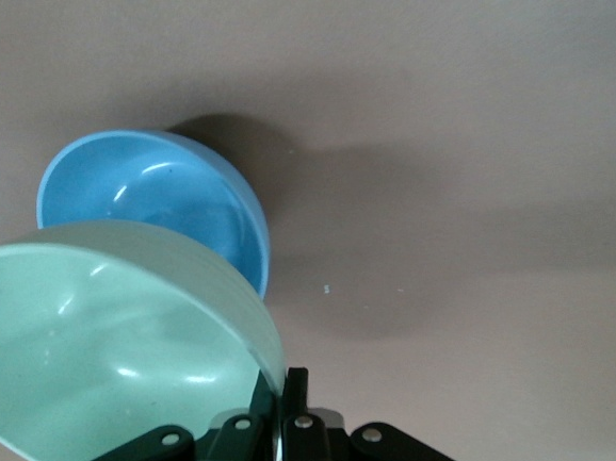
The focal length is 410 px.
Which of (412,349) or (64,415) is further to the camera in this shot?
(412,349)

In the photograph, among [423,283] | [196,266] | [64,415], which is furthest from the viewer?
[423,283]

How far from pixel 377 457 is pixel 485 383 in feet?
0.712

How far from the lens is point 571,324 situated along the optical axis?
0.249 meters

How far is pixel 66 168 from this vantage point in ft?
0.678

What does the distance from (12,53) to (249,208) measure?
0.183 meters

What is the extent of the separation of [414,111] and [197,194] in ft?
0.427

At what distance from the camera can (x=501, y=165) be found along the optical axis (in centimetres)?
22.2

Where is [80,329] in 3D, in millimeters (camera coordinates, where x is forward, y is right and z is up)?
(185, -103, -45)

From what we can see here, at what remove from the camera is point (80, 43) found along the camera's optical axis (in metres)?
0.238

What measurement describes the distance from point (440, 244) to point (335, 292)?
0.076 m

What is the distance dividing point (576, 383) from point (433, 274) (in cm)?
12.3

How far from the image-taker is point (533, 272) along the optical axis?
242 millimetres

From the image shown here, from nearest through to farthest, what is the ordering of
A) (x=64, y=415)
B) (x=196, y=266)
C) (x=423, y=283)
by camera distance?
(x=196, y=266) → (x=64, y=415) → (x=423, y=283)

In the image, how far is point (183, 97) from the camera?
24.0cm

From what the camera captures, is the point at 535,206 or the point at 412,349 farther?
the point at 412,349

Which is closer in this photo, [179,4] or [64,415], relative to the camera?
[64,415]

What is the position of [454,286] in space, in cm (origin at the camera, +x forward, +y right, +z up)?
(25.7, 9.2, -3.6)

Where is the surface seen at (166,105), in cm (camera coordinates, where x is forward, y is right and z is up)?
(24.4, -8.3, 7.3)

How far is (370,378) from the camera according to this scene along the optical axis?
29.9 centimetres

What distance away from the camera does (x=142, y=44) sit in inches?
9.13

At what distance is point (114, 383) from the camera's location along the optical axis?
19.0 centimetres

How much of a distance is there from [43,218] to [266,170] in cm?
12.2
